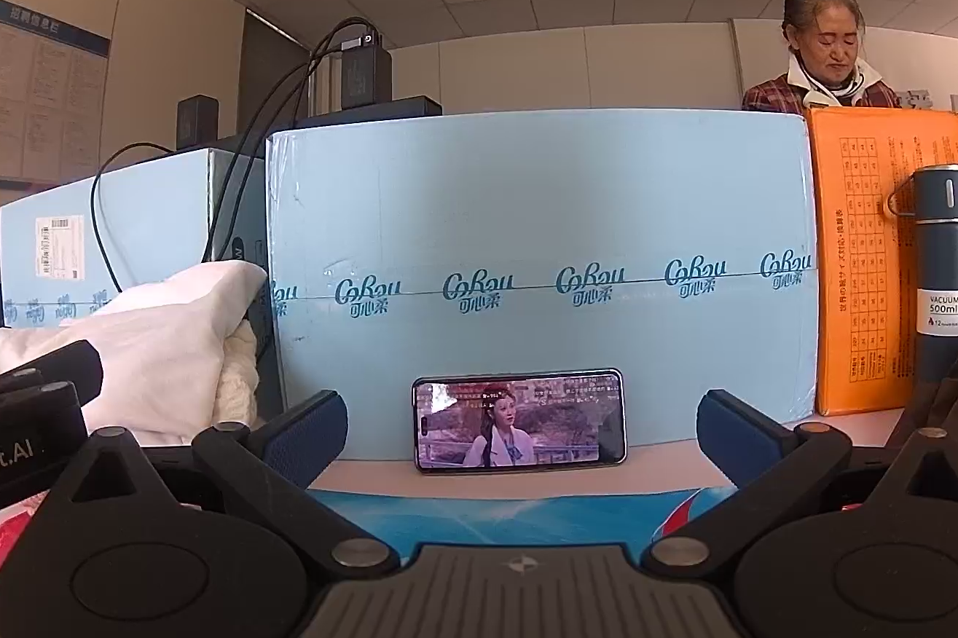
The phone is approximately 3 inches in width.
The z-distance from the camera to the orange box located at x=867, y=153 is 17 inches.
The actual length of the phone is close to 6 inches.
